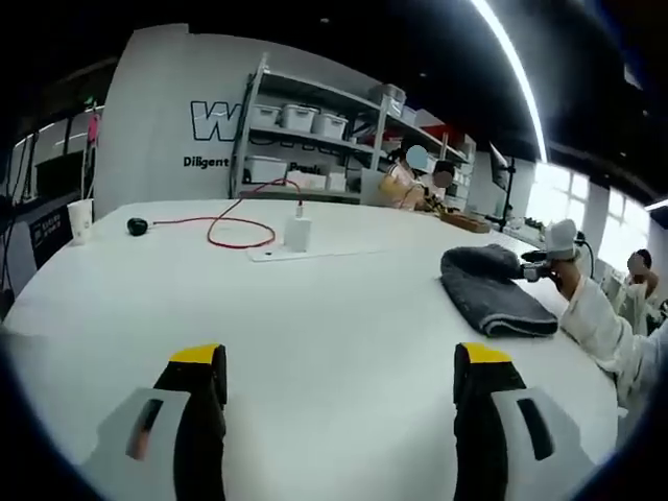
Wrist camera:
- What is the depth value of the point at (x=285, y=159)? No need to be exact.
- 2475 millimeters
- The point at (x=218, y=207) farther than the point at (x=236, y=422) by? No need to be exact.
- 544 millimeters
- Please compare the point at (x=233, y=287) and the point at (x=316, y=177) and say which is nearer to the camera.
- the point at (x=233, y=287)
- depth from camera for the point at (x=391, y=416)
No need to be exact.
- 116 millimeters
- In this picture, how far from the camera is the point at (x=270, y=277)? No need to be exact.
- 283 millimeters
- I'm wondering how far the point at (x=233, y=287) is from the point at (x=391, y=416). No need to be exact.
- 215 millimeters
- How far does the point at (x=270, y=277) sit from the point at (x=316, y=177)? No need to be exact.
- 2291 millimeters
